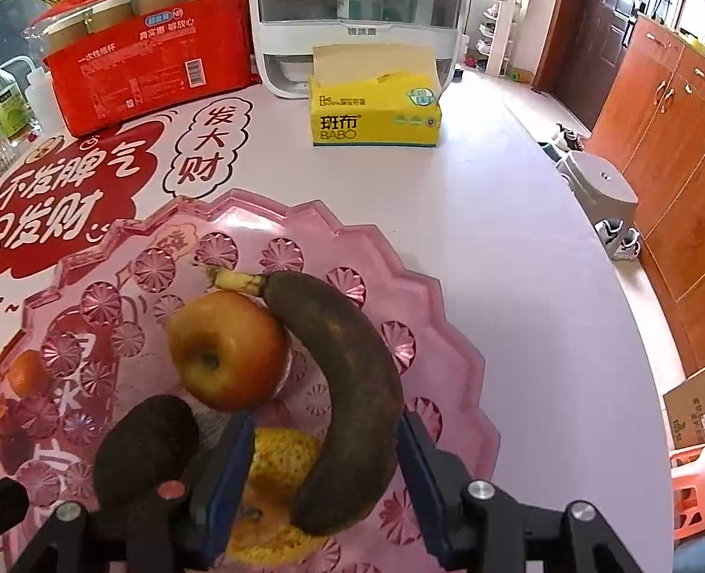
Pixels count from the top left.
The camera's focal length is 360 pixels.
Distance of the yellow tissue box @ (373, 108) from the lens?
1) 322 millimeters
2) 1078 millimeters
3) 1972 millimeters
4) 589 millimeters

1) 322 millimeters

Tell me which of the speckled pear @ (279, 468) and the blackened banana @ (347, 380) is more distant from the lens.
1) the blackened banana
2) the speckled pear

1) the blackened banana

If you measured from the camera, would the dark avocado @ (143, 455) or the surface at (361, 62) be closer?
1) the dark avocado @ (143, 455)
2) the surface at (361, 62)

1) the dark avocado @ (143, 455)

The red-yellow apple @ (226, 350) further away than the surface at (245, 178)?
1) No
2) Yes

1) No

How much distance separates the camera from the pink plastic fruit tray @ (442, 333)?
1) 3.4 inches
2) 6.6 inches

2) 6.6 inches

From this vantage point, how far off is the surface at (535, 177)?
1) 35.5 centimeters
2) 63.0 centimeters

1) 35.5 centimeters

